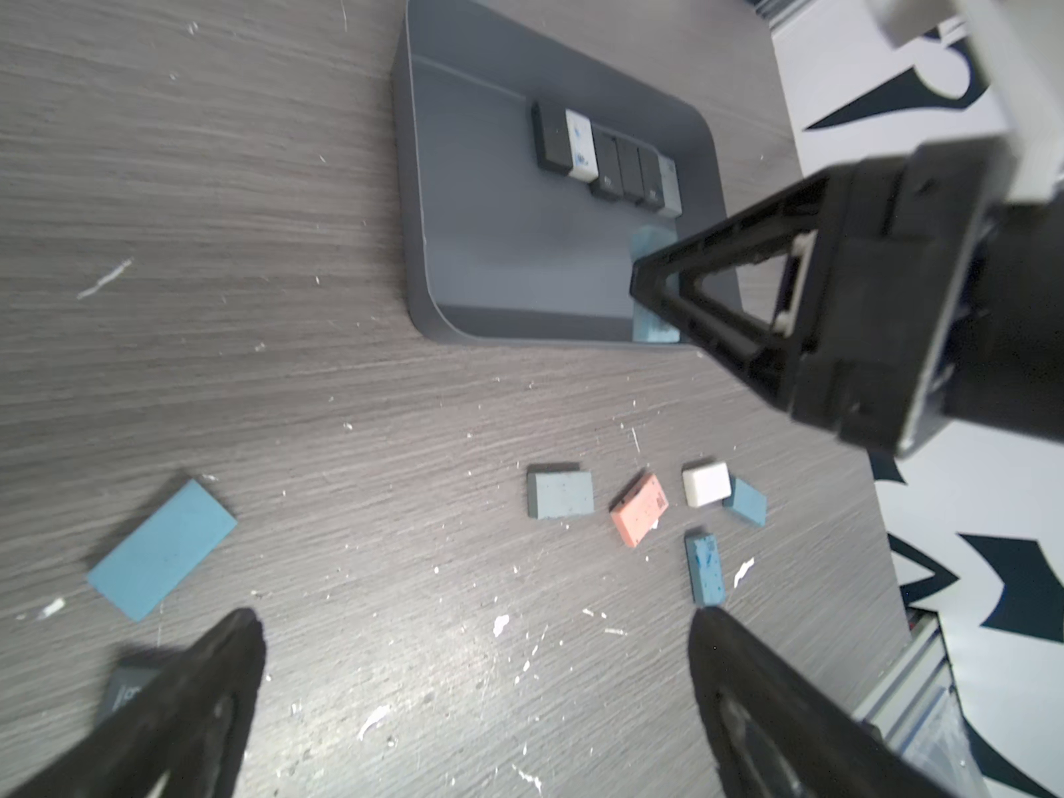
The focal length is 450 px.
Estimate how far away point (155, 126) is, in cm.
20.0
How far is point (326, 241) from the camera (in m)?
0.232
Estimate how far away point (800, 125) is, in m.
0.599
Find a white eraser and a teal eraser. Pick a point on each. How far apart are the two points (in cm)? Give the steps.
White eraser: pixel (578, 123), depth ≈ 33.1 cm
Teal eraser: pixel (174, 538), depth ≈ 17.3 cm
Difference across the image ≈ 30.8 cm
Depth difference = 33.1 - 17.3 = 15.8 cm
Total distance = √(difference across the image² + depth difference²) = √(30.8² + 15.8²) = 34.6 cm
